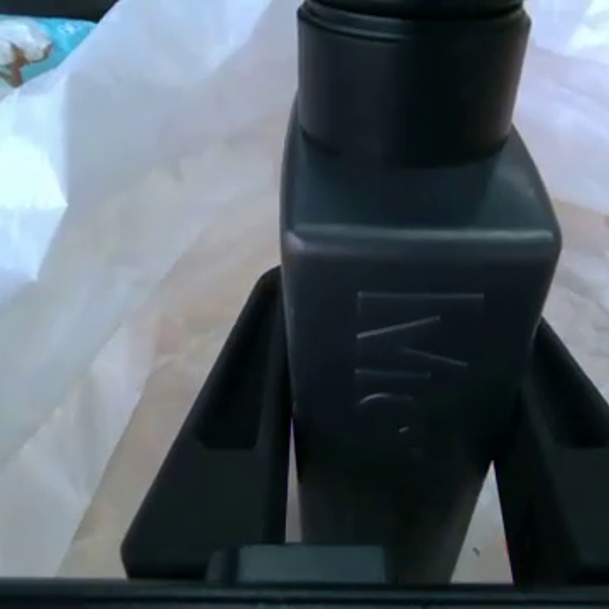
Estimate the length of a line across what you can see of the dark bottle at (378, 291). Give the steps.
True span: about 3.3 cm
Opposite edges: (285, 291), (547, 291)
Span in the image = 547 - 285 = 262 px
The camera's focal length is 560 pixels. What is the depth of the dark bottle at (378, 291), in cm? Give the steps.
Depth = focal length * true span / span in the image = 560 * 3.3 / 262 = 7.1 cm
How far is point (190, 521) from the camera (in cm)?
6.6
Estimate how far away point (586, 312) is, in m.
0.176
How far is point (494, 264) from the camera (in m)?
0.066
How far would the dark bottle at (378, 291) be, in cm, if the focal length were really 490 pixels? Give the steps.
Depth = focal length * true span / span in the image = 490 * 3.3 / 262 = 6.2 cm
